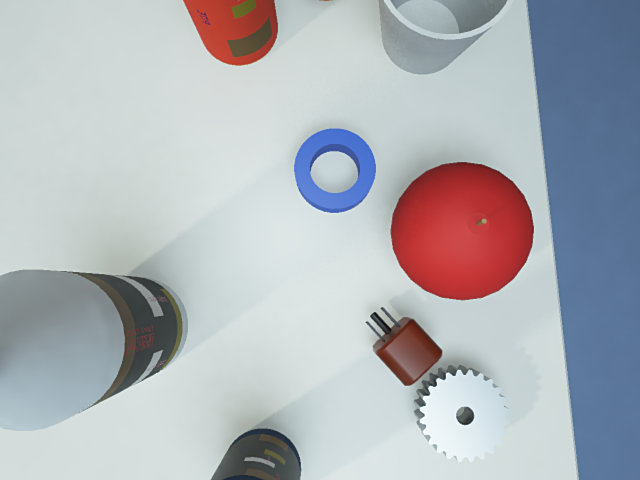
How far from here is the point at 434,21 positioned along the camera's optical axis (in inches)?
14.77

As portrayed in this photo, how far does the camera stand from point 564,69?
3.624ft

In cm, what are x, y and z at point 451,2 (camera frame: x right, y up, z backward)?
(8.8, 15.9, -36.9)

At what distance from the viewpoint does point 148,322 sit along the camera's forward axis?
0.28 metres

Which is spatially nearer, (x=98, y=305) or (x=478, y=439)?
(x=98, y=305)

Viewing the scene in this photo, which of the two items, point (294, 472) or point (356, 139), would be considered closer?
point (294, 472)

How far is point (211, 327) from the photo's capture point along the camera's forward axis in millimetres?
360

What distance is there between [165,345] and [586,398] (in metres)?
0.98

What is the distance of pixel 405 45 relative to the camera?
1.075 ft

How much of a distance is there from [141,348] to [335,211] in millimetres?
152

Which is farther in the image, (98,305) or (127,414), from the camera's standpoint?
(127,414)

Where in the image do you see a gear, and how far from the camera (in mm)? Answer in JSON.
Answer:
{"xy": [471, 422], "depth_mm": 333}

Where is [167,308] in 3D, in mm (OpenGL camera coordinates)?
(-89, -40, -321)

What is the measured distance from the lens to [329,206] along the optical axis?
348mm

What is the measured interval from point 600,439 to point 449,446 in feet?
2.88

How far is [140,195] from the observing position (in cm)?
36.8

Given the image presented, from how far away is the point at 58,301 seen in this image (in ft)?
0.70

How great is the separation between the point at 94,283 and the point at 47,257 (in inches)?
5.68
